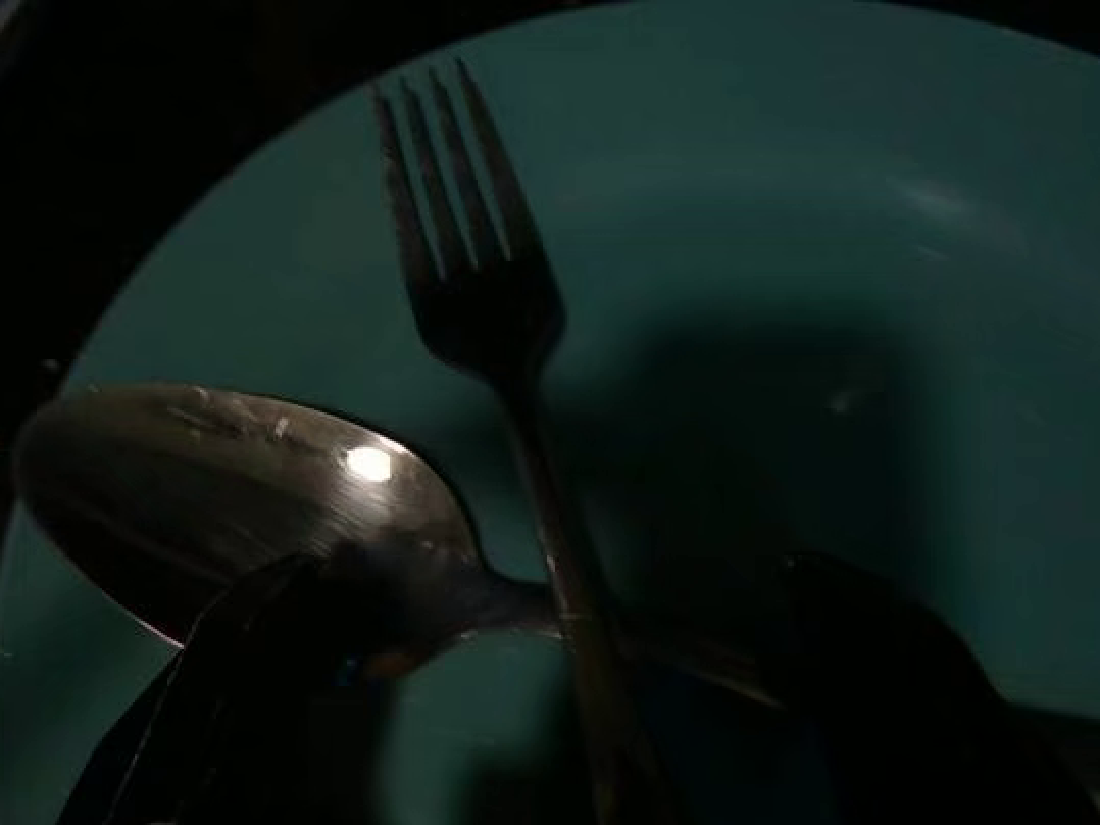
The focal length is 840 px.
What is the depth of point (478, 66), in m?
0.150
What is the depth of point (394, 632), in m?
0.110
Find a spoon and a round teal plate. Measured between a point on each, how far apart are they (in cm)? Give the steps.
Spoon: at (170, 489), depth ≈ 12.1 cm
Round teal plate: at (845, 229), depth ≈ 14.0 cm
Offset in the image plane ≈ 11.5 cm
Depth offset = 14.0 - 12.1 = 1.9 cm
Straight-line distance = √(offset in the image plane² + depth offset²) = √(11.5² + 1.9²) = 11.7 cm
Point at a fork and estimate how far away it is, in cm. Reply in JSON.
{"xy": [486, 301], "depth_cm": 13.9}
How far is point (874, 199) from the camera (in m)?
0.139
